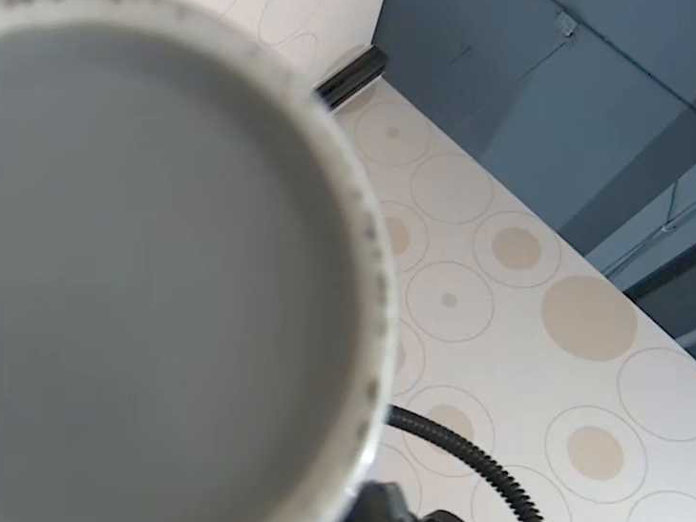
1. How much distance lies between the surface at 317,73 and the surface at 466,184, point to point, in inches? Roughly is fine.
About 10 in apart.
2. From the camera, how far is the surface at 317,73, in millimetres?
Its depth is about 971 mm.
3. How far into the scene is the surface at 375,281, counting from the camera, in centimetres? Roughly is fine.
Somewhere near 7 cm.
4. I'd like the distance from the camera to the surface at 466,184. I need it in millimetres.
994 mm from the camera.
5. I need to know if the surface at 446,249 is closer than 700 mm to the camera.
nope
